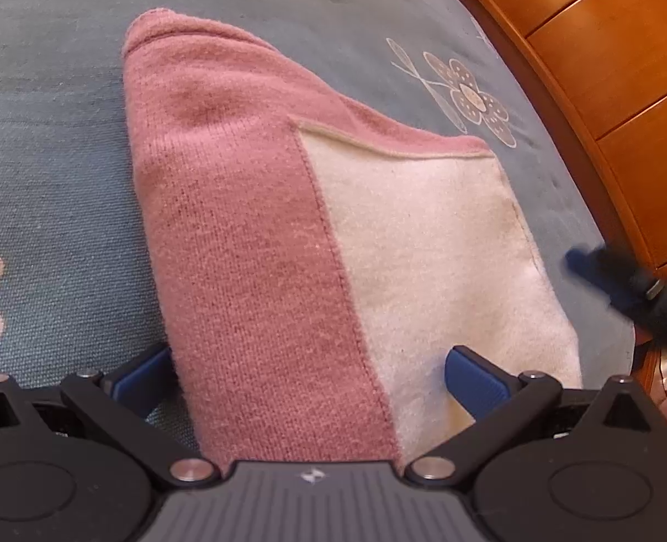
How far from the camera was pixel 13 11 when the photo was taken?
13.7cm

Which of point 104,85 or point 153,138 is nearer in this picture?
point 153,138

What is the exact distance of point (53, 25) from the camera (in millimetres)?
152

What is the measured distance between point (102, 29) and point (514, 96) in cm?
63.7

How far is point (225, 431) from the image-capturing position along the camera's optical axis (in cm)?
11.1

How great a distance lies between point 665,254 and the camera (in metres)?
0.555

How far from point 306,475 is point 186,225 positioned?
8.8 centimetres

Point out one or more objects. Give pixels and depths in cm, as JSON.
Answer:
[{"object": "folded pink-and-cream knit garment", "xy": [262, 238], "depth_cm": 12.8}, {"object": "blue floral bedspread", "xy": [14, 45], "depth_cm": 13.4}]

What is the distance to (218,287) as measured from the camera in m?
0.119

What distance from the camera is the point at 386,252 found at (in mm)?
161

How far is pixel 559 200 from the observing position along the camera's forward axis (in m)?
0.511

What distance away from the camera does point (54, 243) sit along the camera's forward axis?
12.7 centimetres

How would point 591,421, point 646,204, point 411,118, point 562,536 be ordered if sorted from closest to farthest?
point 562,536
point 591,421
point 411,118
point 646,204

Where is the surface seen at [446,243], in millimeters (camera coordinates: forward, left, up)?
(189, -53, 12)

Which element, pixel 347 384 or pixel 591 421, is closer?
pixel 591 421

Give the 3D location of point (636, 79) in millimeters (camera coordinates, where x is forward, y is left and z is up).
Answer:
(544, -565, 341)

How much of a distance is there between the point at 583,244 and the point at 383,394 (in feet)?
1.699

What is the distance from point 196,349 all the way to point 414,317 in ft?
0.269
